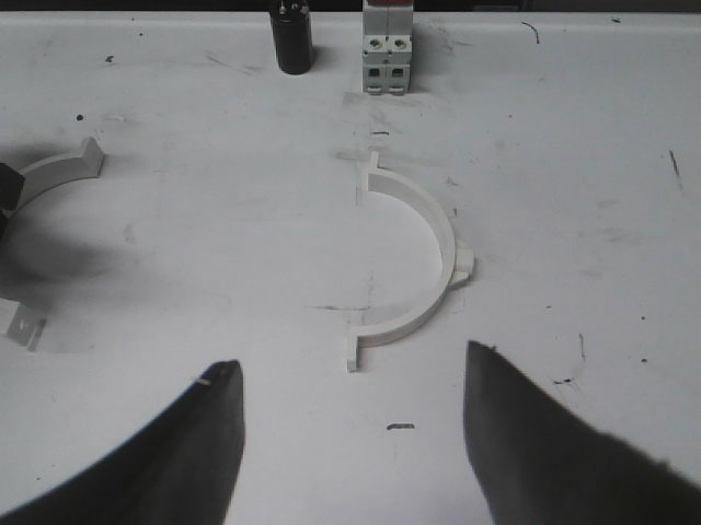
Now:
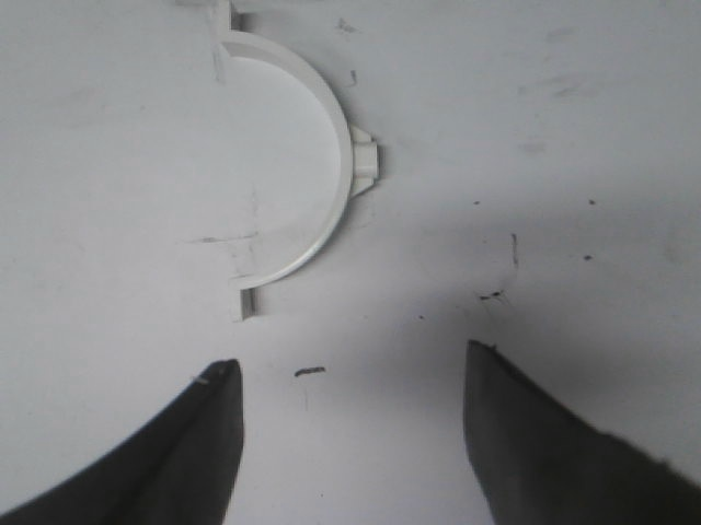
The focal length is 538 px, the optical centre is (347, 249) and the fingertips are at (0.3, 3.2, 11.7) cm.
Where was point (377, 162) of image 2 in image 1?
[473, 263]
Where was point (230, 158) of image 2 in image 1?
[356, 253]
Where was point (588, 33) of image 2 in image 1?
[629, 205]
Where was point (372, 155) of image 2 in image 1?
[471, 256]
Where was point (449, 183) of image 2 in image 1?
[526, 290]
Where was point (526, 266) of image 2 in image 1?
[592, 360]
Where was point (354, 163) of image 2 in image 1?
[455, 260]
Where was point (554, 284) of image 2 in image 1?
[618, 379]
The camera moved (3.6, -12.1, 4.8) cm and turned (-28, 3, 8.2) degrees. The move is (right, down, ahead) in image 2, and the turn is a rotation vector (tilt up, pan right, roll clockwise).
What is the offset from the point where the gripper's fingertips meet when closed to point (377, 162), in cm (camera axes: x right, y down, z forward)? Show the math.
Same point in image 1: (473, 263)
Lens distortion: small
With the camera's turn undone = (473, 263) rotated by (28, -3, -8.2) degrees = (437, -36)
Disparity in y = -36 - 162 = -198 px
Pixels from centre = -36 - 249 = -285 px
Depth = (focal length * move down - pixels from centre * move ahead) / disparity = (538 * (-12.1) - (-285) * 4.8) / (-198) = (-6509.8 - (-1368)) / (-198) = -5141.8 / (-198) = 26.0 cm
Right of the camera = (x - centre x) * depth / focal length = (377 - 347) * 26.0 / 538 = 1.4 cm
Down from the camera = (y - centre y) * depth / focal length = (162 - 249) * 26.0 / 538 = -4.2 cm
From the fingertips = (right, down, depth) - fingertips = (1.4, -4.2, 26.0) - (0.3, 3.2, 11.7) = (1.1, -7.4, 14.3) cm
If I closed now, would that point be between the fingertips? no
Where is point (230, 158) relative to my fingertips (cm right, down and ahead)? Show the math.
Same point in image 1: (356, 253)
Lens distortion: small
With the camera's turn undone = (356, 253) rotated by (28, -3, -8.2) degrees = (306, -30)
Disparity in y = -30 - 158 = -188 px
Pixels from centre = -30 - 249 = -279 px
Depth = (focal length * move down - pixels from centre * move ahead) / disparity = (538 * (-12.1) - (-279) * 4.8) / (-188) = (-6509.8 - (-1339.2)) / (-188) = -5170.6 / (-188) = 27.5 cm
Right of the camera = (x - centre x) * depth / focal length = (230 - 347) * 27.5 / 538 = -6.0 cm
Down from the camera = (y - centre y) * depth / focal length = (158 - 249) * 27.5 / 538 = -4.7 cm
From the fingertips = (right, down, depth) - fingertips = (-6.0, -4.7, 27.5) - (0.3, 3.2, 11.7) = (-6.3, -7.9, 15.8) cm
If I closed now, would that point be between the fingertips? no
